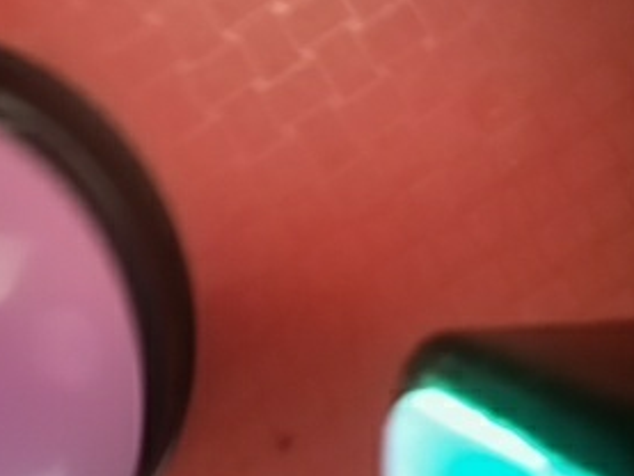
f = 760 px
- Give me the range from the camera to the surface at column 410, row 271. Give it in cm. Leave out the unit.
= 12.2
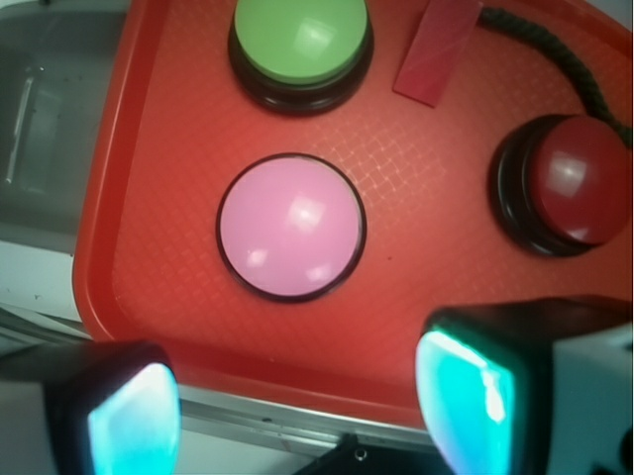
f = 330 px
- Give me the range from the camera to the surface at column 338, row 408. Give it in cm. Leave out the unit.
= 18.5
